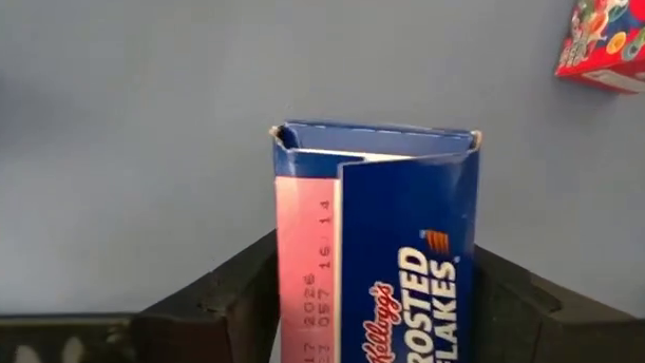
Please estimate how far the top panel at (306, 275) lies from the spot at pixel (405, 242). 2.1 centimeters
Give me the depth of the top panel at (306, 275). 7.1 centimeters
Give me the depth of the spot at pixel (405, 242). 6.6 centimeters
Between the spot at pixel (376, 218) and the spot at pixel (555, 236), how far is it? 17.9 centimeters
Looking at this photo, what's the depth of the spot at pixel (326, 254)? 6.9 centimeters
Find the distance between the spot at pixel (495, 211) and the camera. 19.1 centimeters
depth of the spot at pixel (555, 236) 19.3 centimeters
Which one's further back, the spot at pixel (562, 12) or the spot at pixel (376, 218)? The spot at pixel (562, 12)
